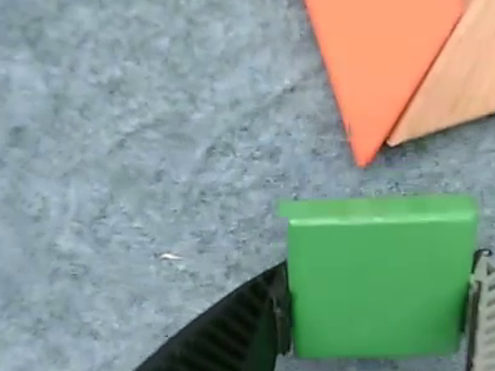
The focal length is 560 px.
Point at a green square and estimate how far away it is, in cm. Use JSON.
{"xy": [381, 272], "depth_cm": 11.8}
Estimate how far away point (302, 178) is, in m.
0.122
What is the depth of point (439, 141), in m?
0.118
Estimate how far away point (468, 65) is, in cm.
10.1
